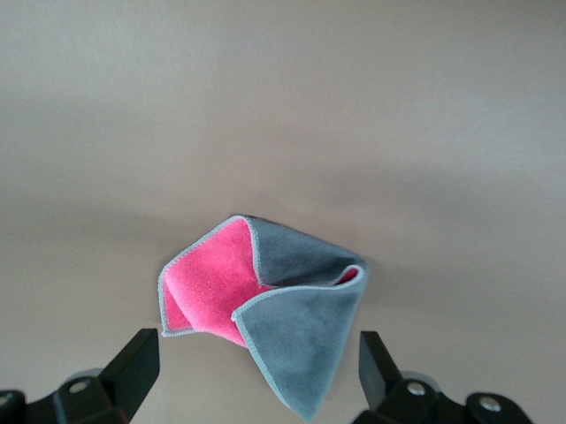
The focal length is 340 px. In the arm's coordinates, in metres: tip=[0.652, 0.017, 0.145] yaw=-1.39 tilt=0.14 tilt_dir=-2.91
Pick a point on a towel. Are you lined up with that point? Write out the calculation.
Towel: at (260, 284)
Where the gripper would land: (269, 246)
Error right in the image ~ -0.010 m
Error up in the image ~ -0.042 m
Image right, in the arm's axes = (cos(yaw), sin(yaw)) = (cos(-1.39), sin(-1.39)) = (0.180, -0.984)
Image up, in the arm's axes = (-sin(yaw), cos(yaw)) = (0.984, 0.180)
Move = error right * image right + error up * image up = -0.010 * (0.180, -0.984) + (-0.042) * (0.984, 0.180) = (-0.043, 0.002) m
Target = tip + move = (0.652, 0.017) + (-0.043, 0.002) = (0.609, 0.019) m
Length of the move = sqrt((-0.043)**2 + 0.002**2) = 0.043 m
Lined up (within 0.02 m)? 0.043 >= 0.02, so no
